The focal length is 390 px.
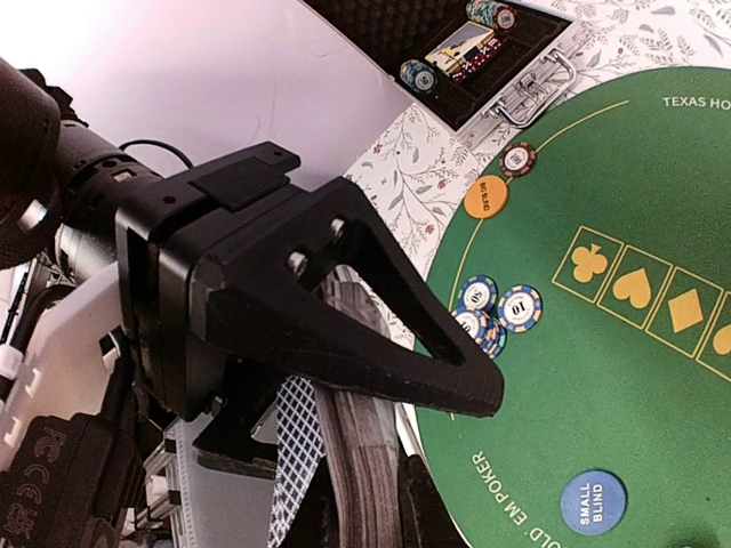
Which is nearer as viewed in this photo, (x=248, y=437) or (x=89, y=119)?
(x=248, y=437)

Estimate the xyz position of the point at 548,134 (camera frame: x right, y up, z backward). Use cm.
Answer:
(18.2, 13.9, -34.6)

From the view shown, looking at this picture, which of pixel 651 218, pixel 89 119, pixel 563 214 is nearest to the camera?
pixel 651 218

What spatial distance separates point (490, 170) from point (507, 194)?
4.1 cm

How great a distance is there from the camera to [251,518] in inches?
17.51

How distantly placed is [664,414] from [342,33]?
53.9 cm

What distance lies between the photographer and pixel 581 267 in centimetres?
28.3

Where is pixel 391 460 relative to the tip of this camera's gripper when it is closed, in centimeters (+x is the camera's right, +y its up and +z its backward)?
(0.4, 1.3, 1.8)

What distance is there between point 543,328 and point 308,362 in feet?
0.86

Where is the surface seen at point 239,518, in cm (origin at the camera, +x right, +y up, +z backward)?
(-18.4, -35.5, -46.3)

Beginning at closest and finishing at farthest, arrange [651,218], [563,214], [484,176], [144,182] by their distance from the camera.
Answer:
[144,182]
[651,218]
[563,214]
[484,176]

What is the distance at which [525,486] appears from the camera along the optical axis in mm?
248

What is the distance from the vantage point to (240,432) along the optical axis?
118 mm

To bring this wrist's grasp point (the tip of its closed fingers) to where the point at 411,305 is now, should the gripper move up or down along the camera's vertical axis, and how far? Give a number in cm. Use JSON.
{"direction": "up", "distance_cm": 4.3}

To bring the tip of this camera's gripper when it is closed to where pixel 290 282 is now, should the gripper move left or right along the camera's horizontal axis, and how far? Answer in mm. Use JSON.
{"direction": "left", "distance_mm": 18}

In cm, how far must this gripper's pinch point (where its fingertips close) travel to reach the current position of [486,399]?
3.6

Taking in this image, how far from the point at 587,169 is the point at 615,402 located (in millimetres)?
201

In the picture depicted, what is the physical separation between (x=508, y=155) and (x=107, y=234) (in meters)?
0.36

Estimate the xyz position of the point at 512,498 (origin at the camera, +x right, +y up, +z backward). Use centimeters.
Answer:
(11.2, -17.5, -25.2)

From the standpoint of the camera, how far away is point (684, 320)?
0.691 feet

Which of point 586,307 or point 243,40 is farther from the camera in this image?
point 243,40

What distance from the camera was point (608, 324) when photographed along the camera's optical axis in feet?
0.83

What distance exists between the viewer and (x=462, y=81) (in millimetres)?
445

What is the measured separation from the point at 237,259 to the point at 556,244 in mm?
298

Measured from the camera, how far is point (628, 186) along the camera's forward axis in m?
0.27

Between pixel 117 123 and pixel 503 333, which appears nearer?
pixel 503 333

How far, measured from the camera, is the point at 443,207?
0.42 meters
